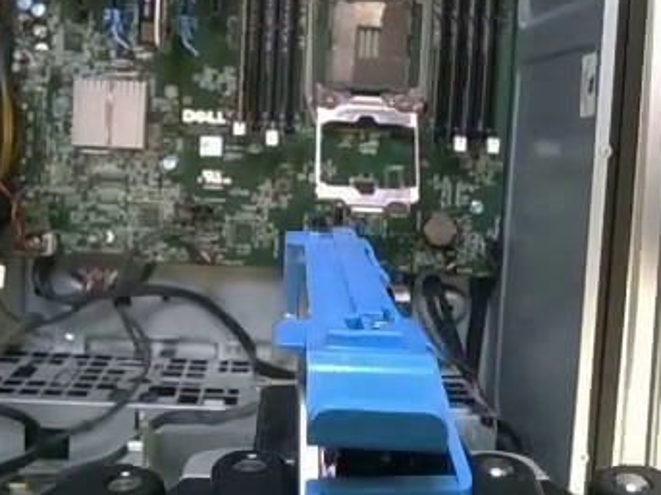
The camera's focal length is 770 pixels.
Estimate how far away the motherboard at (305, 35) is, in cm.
48.5
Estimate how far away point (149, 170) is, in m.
0.486
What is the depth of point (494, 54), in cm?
48.5
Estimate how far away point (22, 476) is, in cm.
39.1
